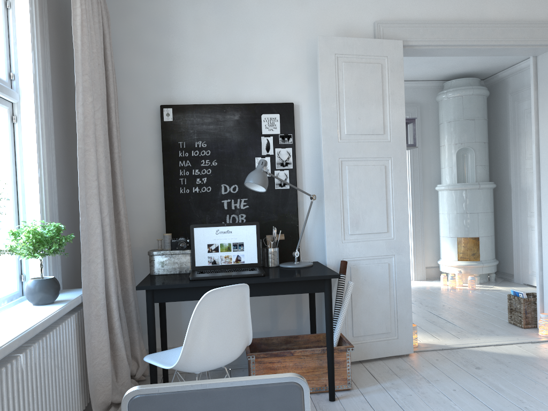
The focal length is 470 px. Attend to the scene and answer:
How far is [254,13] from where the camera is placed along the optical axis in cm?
344

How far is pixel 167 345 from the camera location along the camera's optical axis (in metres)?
3.22

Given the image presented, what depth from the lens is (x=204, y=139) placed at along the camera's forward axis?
3.37m

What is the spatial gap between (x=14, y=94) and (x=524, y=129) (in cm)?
574

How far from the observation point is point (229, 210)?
11.1 ft

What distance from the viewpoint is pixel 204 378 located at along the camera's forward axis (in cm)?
328

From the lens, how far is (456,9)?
362 cm

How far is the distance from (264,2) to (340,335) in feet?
7.95

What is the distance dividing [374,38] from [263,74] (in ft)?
2.79

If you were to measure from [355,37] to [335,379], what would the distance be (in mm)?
2340

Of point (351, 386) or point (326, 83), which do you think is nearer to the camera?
point (351, 386)

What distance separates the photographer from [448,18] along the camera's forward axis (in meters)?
3.61

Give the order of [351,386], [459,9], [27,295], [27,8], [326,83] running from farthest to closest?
[459,9]
[326,83]
[351,386]
[27,8]
[27,295]

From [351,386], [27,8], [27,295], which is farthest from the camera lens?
[351,386]

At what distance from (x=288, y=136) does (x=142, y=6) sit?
4.52 ft

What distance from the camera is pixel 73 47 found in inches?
124

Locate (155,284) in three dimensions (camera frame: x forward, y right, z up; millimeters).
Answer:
(2673, -665, -396)

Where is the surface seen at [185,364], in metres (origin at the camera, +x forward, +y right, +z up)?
(2.14, -0.40, -0.68)

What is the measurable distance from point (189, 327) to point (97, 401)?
3.12ft

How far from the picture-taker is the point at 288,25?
3.47 metres

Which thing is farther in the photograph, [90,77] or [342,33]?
[342,33]

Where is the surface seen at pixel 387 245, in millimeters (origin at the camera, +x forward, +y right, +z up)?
(3485, 831, -233)
